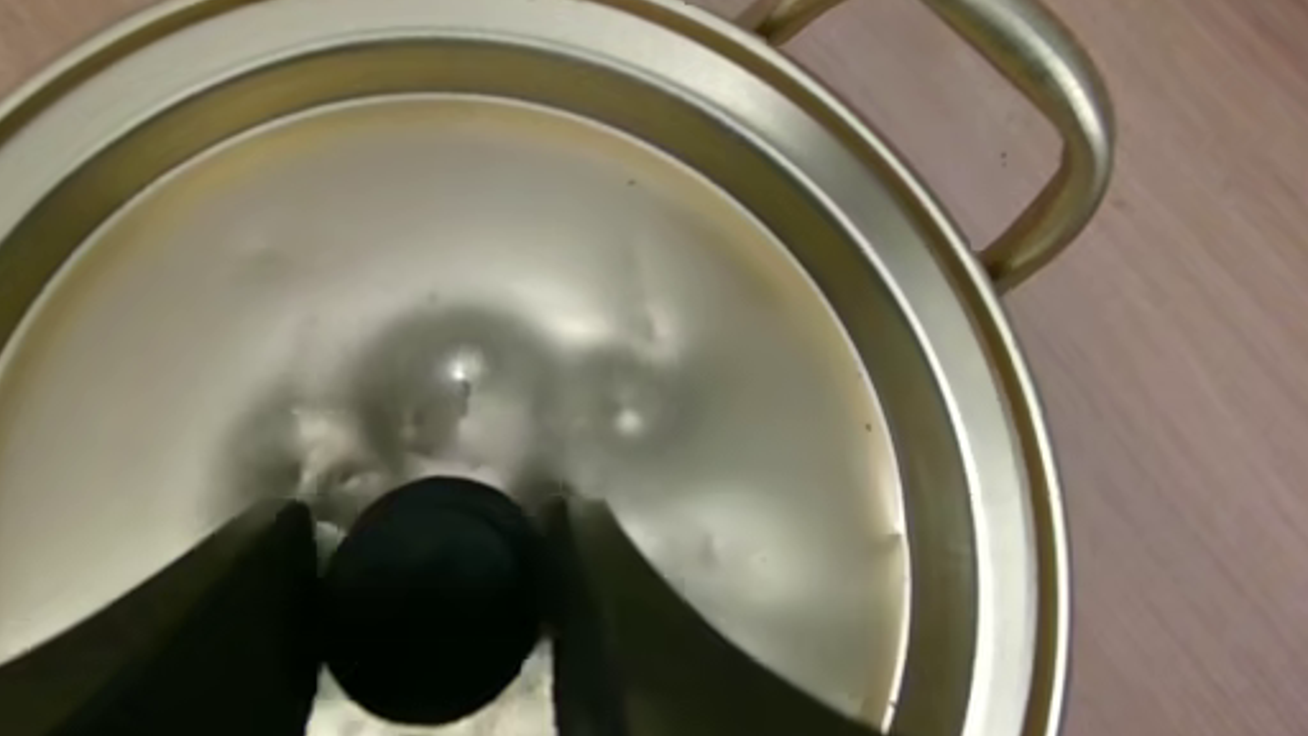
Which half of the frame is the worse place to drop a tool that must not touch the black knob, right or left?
left
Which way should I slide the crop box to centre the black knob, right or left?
left
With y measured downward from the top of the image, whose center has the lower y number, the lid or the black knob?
the lid
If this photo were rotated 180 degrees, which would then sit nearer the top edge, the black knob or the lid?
the black knob
